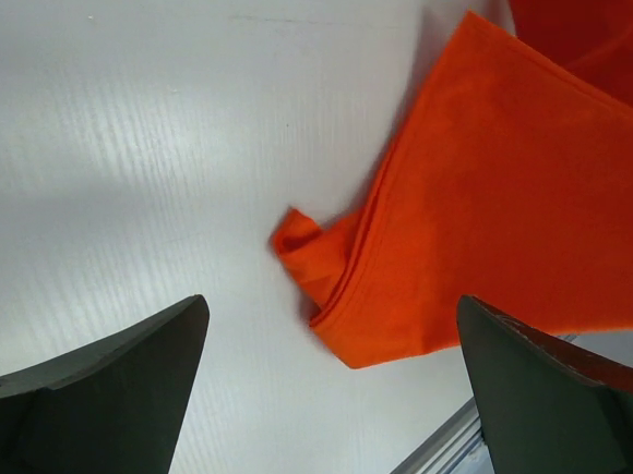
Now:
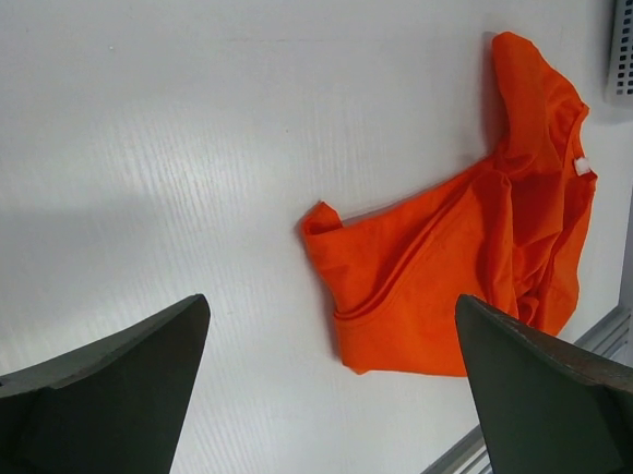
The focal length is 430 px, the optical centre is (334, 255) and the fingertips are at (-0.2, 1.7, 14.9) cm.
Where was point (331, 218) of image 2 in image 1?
[306, 226]
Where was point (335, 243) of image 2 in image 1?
[314, 254]
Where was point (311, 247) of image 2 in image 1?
[287, 265]
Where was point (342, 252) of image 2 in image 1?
[322, 260]
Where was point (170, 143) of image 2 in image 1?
[158, 136]
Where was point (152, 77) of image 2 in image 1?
[140, 56]
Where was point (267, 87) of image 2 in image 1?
[268, 75]
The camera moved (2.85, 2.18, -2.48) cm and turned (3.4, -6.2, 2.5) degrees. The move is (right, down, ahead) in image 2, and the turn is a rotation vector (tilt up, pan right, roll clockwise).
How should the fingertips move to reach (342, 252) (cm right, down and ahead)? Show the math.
Match in image 1: (322, 260)
Lens distortion: small
Corrected for the turn = (322, 260) rotated by (-3.4, 6.2, -2.5) degrees = (369, 285)
Parallax in y = 285 − 252 = 33 px
Pixels from centre = 285 − 255 = 30 px
Depth = (focal length × move down − pixels from centre × move ahead) ÷ parallax = (430 × 2.18 − 30 × (-2.48)) ÷ 33 = (937.4 − (-74.4)) ÷ 33 = 1011.8 ÷ 33 = 30.7 cm
Right of the camera = (x − centre x) × depth ÷ focal length = (342 − 334) × 30.7 ÷ 430 = 0.6 cm
Down from the camera = (y − centre y) × depth ÷ focal length = (252 − 255) × 30.7 ÷ 430 = -0.2 cm
From the fingertips = (right, down, depth) − fingertips = (0.6, -0.2, 30.7) − (-0.2, 1.7, 14.9) = (0.8, -1.9, 15.8) cm
Between the fingers? no
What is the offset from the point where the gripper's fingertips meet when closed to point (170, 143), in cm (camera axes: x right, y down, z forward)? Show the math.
Match in image 1: (158, 136)
Lens distortion: small
Corrected for the turn = (158, 136) rotated by (-3.4, 6.2, -2.5) degrees = (208, 173)
Parallax in x = 208 − 170 = 38 px
Pixels from centre = 208 − 334 = -126 px
Depth = (focal length × move right − pixels from centre × move ahead) ÷ parallax = (430 × 2.85 − (-126) × (-2.48)) ÷ 38 = (1225.5 − 312.48) ÷ 38 = 913.02 ÷ 38 = 24.0 cm
Right of the camera = (x − centre x) × depth ÷ focal length = (170 − 334) × 24.0 ÷ 430 = -9.2 cm
Down from the camera = (y − centre y) × depth ÷ focal length = (143 − 255) × 24.0 ÷ 430 = -6.3 cm
From the fingertips = (right, down, depth) − fingertips = (-9.2, -6.3, 24.0) − (-0.2, 1.7, 14.9) = (-9.0, -8.0, 9.1) cm
Between the fingers? no
